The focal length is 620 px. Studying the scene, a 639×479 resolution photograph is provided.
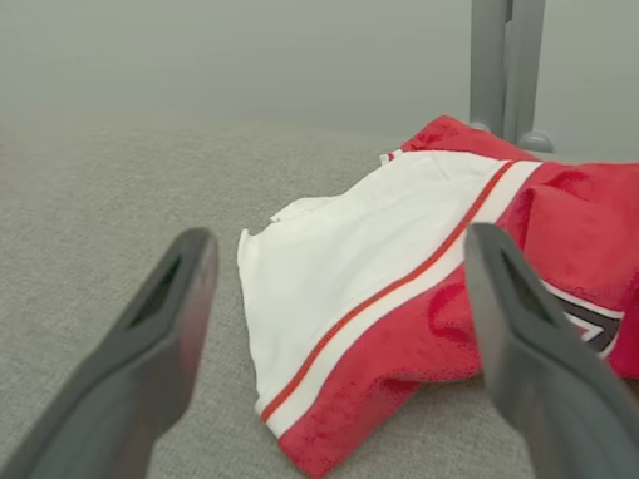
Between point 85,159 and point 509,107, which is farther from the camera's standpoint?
point 509,107

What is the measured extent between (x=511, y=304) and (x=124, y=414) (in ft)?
0.179

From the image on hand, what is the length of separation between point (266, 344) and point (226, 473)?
5.2cm

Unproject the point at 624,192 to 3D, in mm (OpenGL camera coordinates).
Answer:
(113, 18, -228)

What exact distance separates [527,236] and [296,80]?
63.3 cm

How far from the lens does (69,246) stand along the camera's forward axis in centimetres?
35.4

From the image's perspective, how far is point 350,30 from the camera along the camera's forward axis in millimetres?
736

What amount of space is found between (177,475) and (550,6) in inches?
22.88

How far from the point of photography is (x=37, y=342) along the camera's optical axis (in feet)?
0.957

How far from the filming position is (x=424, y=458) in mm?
222

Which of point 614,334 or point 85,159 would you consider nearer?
point 614,334

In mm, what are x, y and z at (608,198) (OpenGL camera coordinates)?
(108, 15, -231)

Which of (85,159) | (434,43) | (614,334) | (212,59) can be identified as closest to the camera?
(614,334)

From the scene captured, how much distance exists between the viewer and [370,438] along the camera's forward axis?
23.0 centimetres

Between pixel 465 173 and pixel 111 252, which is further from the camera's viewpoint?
pixel 111 252

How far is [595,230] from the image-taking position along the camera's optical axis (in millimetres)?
216

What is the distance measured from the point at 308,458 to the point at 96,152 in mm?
328

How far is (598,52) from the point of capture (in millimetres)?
622

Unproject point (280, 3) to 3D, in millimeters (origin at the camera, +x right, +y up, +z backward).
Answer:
(-48, 296, -753)

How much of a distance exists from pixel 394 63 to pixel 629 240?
1.868ft

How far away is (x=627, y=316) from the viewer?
20.6cm

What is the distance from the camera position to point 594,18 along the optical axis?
0.605m

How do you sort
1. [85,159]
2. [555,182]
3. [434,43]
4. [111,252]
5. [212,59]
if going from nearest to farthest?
[555,182], [111,252], [85,159], [434,43], [212,59]
